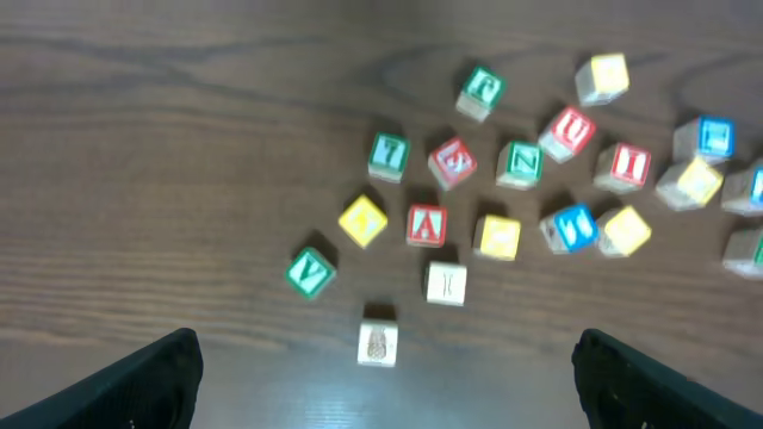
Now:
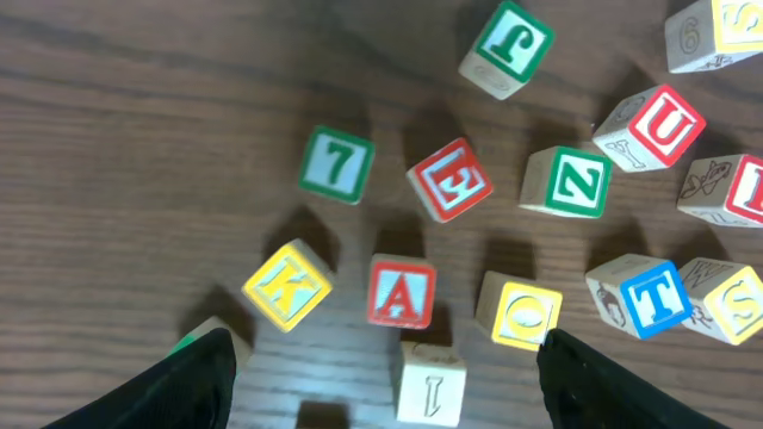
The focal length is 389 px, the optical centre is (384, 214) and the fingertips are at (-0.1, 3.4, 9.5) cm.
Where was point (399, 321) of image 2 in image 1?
[426, 242]
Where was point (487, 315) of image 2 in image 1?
[478, 241]
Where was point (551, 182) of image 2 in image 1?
[509, 160]
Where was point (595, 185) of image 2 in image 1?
[535, 160]
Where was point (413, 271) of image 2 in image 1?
[434, 209]
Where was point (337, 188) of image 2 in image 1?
[391, 165]
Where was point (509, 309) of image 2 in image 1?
[491, 231]
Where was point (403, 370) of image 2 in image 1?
[429, 269]
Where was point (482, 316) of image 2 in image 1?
[476, 244]
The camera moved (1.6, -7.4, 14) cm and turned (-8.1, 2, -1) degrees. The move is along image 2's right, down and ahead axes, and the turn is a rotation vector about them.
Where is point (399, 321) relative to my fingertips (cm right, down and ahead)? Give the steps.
Match in image 1: (426, 242)
Lens distortion: small
Without the rotation = (426, 242) rotated by (8.1, -2, 1) degrees = (412, 188)
Shift in y = 188 − 321 = -133 px
Pixels from centre = 188 − 214 = -26 px
Depth = (focal length × move down − pixels from centre × move ahead) / shift = (389 × (-7.4) − (-26) × 14) / (-133) = (-2878.6 − (-364)) / (-133) = -2514.6 / (-133) = 18.9 cm
Right of the camera = (x − centre x) × depth / focal length = (399 − 384) × 18.9 / 389 = 0.7 cm
Down from the camera = (y − centre y) × depth / focal length = (321 − 214) × 18.9 / 389 = 5.2 cm
From the fingertips = (right, down, depth) − fingertips = (0.7, 5.2, 18.9) − (-0.1, 3.4, 9.5) = (0.8, 1.8, 9.4) cm
Is that point where the fingertips would close? no
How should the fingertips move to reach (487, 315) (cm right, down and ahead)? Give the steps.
Match in image 1: (478, 241)
Lens distortion: small
Without the rotation = (478, 241) rotated by (8.1, -2, 1) degrees = (464, 187)
Shift in y = 187 − 315 = -128 px
Pixels from centre = 187 − 214 = -27 px
Depth = (focal length × move down − pixels from centre × move ahead) / shift = (389 × (-7.4) − (-27) × 14) / (-128) = (-2878.6 − (-378)) / (-128) = -2500.6 / (-128) = 19.5 cm
Right of the camera = (x − centre x) × depth / focal length = (487 − 384) × 19.5 / 389 = 5.2 cm
Down from the camera = (y − centre y) × depth / focal length = (315 − 214) × 19.5 / 389 = 5.1 cm
From the fingertips = (right, down, depth) − fingertips = (5.2, 5.1, 19.5) − (-0.1, 3.4, 9.5) = (5.3, 1.7, 10.0) cm
Is that point where the fingertips would close? no
